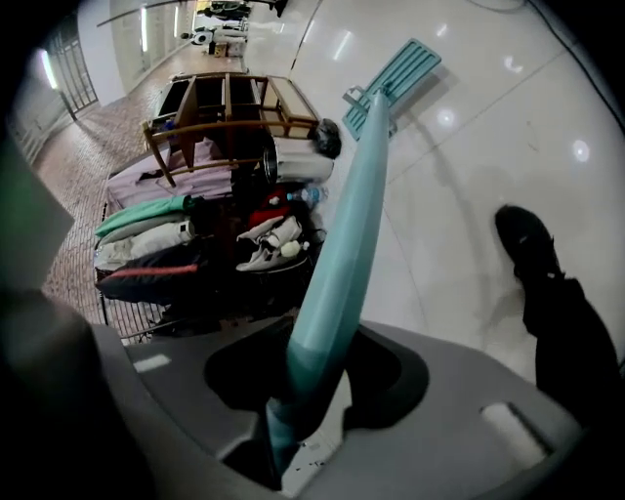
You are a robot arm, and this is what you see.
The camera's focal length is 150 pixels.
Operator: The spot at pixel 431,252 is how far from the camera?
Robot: 37 cm
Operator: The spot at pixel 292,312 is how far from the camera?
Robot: 97 cm
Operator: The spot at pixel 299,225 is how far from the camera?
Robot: 77 cm
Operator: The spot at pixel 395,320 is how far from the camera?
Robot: 52 cm
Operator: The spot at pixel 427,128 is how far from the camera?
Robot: 27 cm
